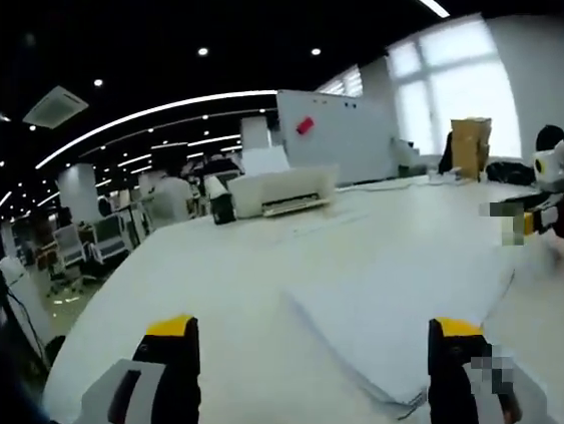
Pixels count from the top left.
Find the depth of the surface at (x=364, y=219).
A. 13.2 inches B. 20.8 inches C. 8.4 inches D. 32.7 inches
B.
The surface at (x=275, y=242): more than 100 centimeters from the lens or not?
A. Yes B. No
B.
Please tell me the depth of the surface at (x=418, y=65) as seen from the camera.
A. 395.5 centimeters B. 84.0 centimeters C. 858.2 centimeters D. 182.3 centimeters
D.
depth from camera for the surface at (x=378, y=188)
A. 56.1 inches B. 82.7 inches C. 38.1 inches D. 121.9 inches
C.
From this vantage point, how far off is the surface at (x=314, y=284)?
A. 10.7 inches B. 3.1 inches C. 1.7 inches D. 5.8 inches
A.
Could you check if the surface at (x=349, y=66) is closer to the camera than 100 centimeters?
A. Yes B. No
B.
